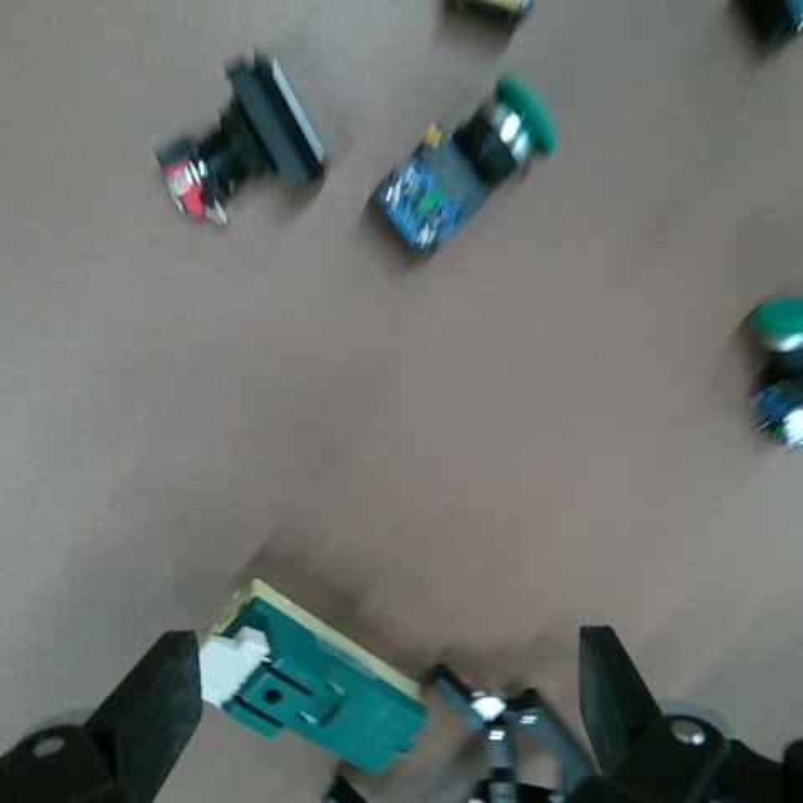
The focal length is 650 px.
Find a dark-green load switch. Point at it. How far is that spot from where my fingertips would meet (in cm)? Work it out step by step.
Where the fingertips would meet: pixel (389, 639), depth ≈ 16.4 cm
Dark-green load switch: pixel (281, 670), depth ≈ 29.9 cm
Ahead = object depth - fingertip depth = 29.9 - 16.4 = 13.5 cm
Right of the fingertips ≈ -5.9 cm
Down from the fingertips ≈ 6.3 cm
Total distance = √(ahead² + right² + down²) = √(13.5² + (-5.9)² + 6.3²) = 16.0 cm
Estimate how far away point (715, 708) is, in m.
0.43
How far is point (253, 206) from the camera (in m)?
0.28
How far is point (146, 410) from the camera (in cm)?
29.8
